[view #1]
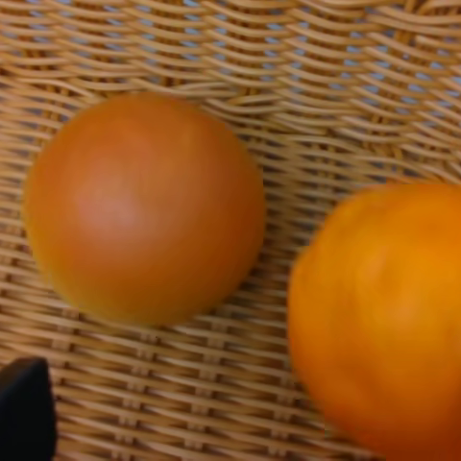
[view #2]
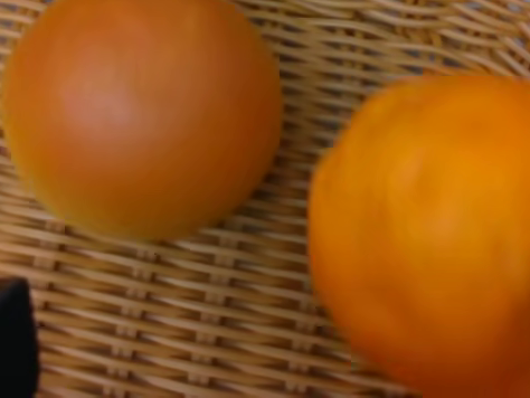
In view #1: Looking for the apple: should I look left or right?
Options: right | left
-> left
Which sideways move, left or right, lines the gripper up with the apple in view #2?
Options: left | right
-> left
